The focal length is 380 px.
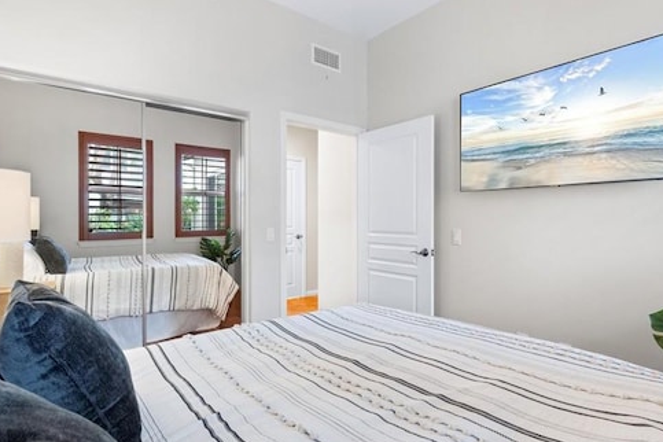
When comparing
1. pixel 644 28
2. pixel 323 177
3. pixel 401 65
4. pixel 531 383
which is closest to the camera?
pixel 531 383

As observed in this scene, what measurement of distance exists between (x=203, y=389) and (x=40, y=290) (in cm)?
53

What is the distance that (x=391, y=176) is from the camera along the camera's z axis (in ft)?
11.5

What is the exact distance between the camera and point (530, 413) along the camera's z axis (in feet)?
3.32

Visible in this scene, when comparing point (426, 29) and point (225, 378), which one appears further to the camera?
point (426, 29)

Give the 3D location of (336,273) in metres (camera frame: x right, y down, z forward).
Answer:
(0.06, 0.60, 4.33)

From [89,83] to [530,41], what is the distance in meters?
2.94

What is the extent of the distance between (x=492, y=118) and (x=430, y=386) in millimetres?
2231

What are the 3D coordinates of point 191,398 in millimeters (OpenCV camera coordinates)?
(-405, 514, 1103)

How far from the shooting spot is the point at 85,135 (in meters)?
2.43

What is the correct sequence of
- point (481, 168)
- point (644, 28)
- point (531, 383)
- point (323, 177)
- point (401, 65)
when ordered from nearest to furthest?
1. point (531, 383)
2. point (644, 28)
3. point (481, 168)
4. point (401, 65)
5. point (323, 177)

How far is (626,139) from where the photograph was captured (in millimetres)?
2176

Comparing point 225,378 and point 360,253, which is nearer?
point 225,378

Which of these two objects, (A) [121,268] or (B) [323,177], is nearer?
(A) [121,268]

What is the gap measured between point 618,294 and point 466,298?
3.36ft

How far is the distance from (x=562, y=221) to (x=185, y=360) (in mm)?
2402

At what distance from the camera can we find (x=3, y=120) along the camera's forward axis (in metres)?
2.15

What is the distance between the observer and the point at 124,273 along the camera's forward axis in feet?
8.49

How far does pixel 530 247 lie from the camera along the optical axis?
2.70 meters

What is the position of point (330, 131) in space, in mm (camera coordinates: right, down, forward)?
(-14, -879, 3766)

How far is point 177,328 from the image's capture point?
281cm

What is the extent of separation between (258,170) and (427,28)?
193 cm

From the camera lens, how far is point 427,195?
3.20 meters
